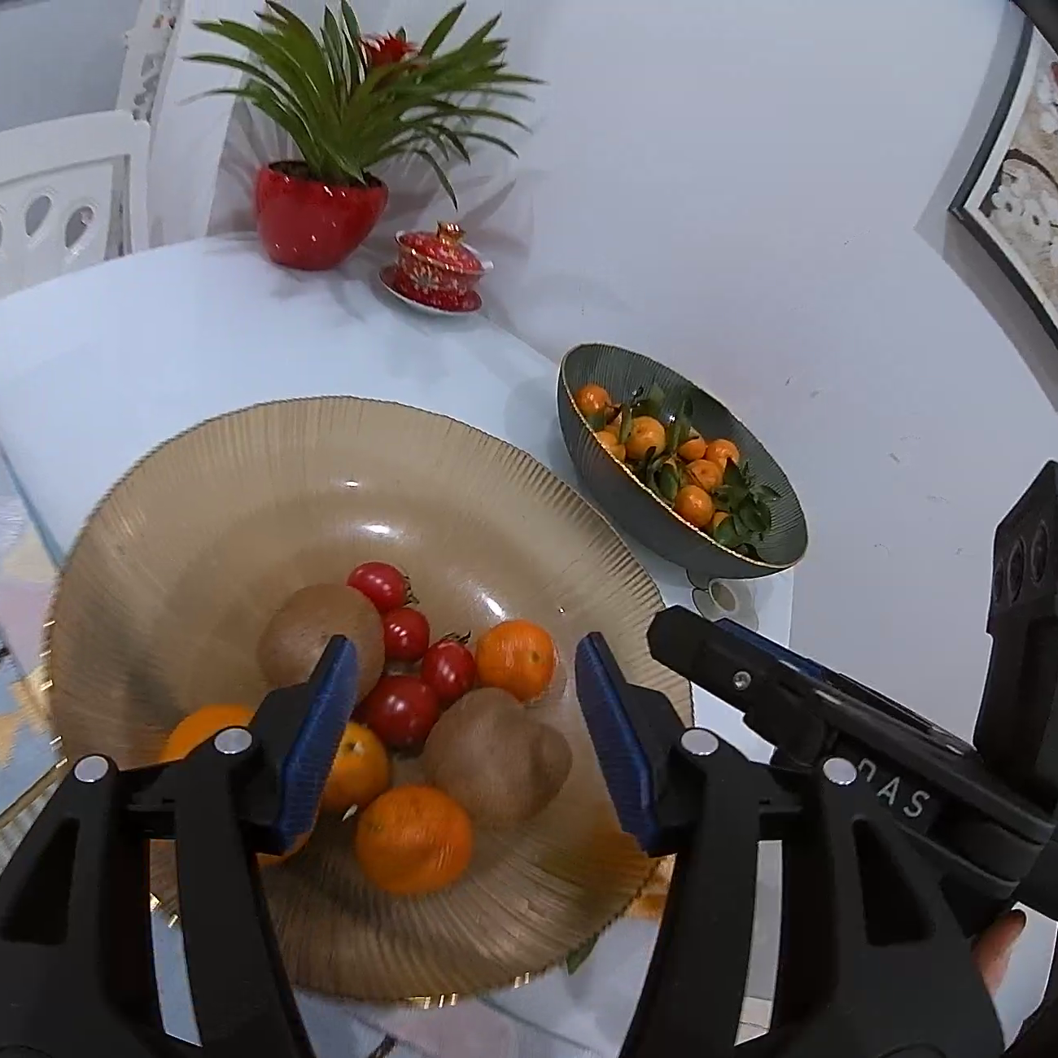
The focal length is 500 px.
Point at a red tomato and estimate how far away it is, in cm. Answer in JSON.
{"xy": [379, 582], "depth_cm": 24.6}
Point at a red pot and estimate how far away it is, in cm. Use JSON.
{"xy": [311, 222], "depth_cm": 44.6}
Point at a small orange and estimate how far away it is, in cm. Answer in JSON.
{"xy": [415, 835], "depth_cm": 15.1}
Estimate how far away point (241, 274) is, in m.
0.461
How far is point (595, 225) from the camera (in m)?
0.461
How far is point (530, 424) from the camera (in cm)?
45.2
